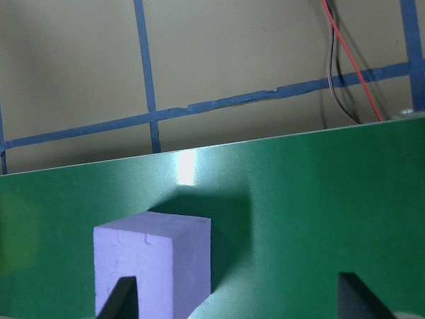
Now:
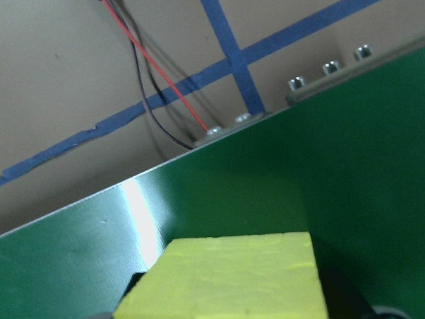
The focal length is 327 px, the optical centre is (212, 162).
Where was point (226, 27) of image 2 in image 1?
[416, 38]
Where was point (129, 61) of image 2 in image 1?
[323, 45]
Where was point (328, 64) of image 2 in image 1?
out of view
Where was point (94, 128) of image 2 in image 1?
[275, 90]
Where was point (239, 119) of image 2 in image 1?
[404, 112]
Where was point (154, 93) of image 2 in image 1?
[336, 74]
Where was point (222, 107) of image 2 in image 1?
[391, 99]
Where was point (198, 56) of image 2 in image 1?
[383, 55]
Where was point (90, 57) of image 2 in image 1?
[291, 35]
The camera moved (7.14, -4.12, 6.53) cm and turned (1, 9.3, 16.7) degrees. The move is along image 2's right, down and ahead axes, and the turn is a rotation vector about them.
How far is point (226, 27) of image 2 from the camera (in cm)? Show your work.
Match in image 1: (416, 38)
Lens distortion: small
Corrected for the turn = (416, 38) rotated by (-1, -9.3, -16.7) degrees = (310, 11)
Parallax in x = 310 - 226 = 84 px
Pixels from centre = 310 - 212 = 98 px
Depth = (focal length * move right - pixels from centre * move ahead) / parallax = (327 * 7.14 - 98 * 6.53) / 84 = (2334.78 - 639.94) / 84 = 1694.84 / 84 = 20.2 cm
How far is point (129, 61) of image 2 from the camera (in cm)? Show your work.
Match in image 1: (323, 45)
Lens distortion: small
Corrected for the turn = (323, 45) rotated by (-1, -9.3, -16.7) degrees = (231, 37)
Parallax in x = 231 - 129 = 102 px
Pixels from centre = 231 - 212 = 19 px
Depth = (focal length * move right - pixels from centre * move ahead) / parallax = (327 * 7.14 - 19 * 6.53) / 102 = (2334.78 - 124.07) / 102 = 2210.71 / 102 = 21.7 cm
